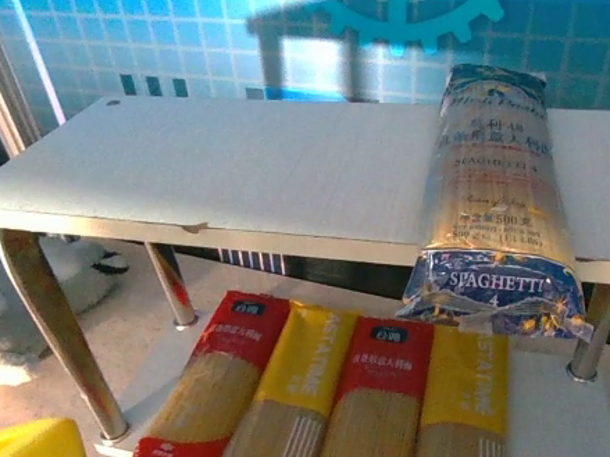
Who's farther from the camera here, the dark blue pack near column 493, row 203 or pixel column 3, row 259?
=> Pixel column 3, row 259 is further.
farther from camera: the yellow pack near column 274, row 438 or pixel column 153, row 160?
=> That would be the yellow pack near column 274, row 438.
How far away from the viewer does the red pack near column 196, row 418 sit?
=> Maybe 52.2 cm.
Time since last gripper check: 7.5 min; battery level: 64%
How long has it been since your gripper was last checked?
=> 7.5 minutes
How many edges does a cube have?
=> A cube has twelve edges.
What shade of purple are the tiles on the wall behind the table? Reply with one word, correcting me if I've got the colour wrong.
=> Blue
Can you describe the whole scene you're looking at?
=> I see a light-coloured table with metal legs in front of a tiled wall, with one pasta pack lying on top at the right. Below it, four more pasta packs in alternating red and yellow packaging lie side by side. Something yellow pokes into view at the bottom left corner.
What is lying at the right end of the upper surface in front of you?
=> A pack of spaghetti
